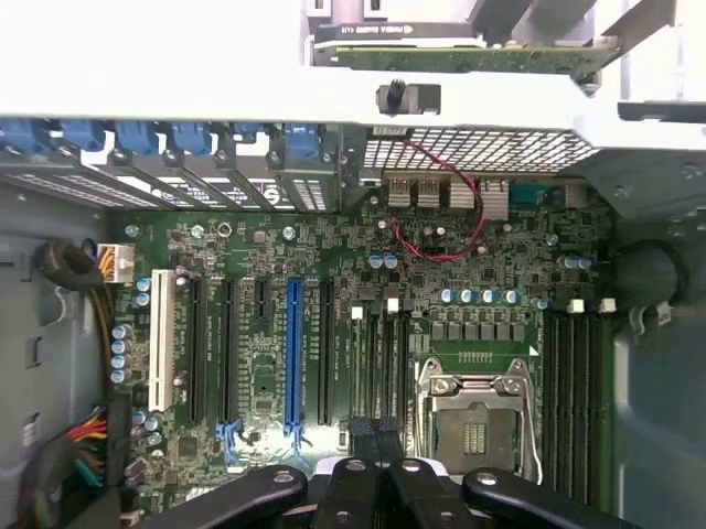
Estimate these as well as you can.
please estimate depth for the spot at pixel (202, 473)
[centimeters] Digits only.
27.6
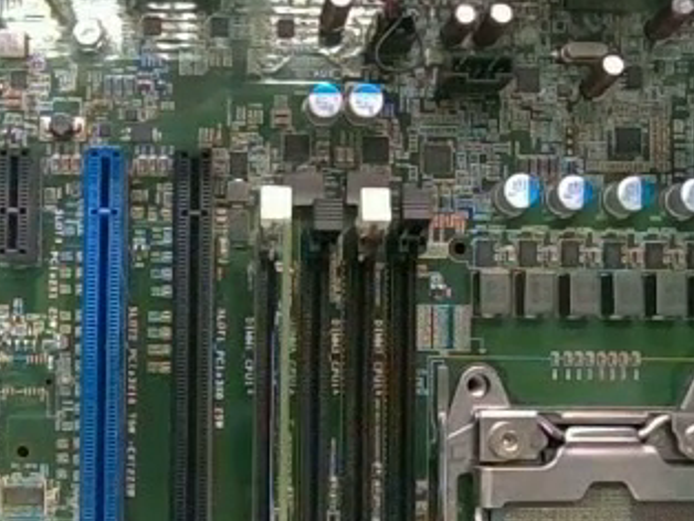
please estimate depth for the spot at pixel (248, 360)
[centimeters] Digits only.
20.5
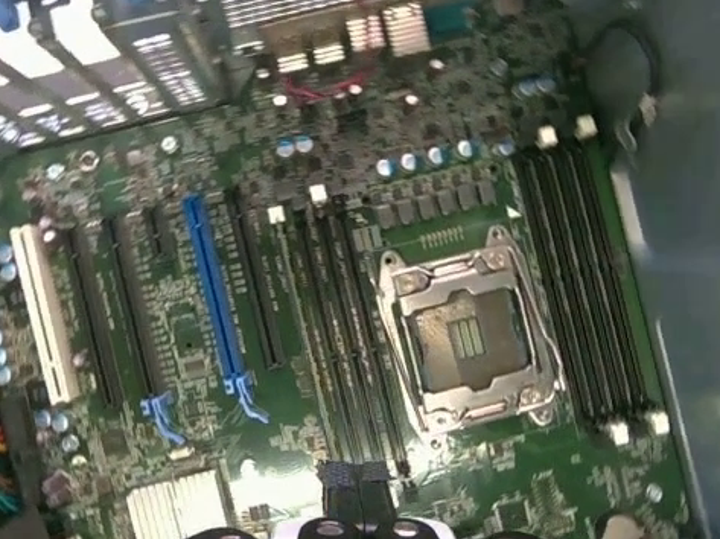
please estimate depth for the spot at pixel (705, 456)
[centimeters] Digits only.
29.7
